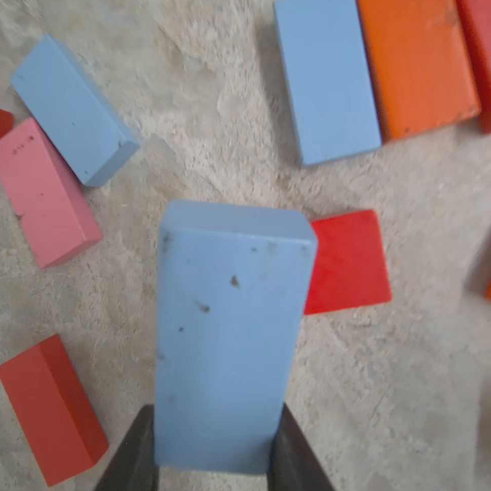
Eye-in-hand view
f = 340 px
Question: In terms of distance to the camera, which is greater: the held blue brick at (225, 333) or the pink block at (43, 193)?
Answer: The pink block.

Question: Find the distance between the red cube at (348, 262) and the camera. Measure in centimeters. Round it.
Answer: 11 cm.

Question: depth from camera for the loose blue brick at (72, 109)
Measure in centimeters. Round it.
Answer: 15 cm.

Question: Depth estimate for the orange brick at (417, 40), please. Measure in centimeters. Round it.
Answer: 12 cm.

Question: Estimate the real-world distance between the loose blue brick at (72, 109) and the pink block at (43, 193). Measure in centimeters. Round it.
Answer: 4 cm.

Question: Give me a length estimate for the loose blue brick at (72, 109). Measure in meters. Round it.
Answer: 0.06 m.

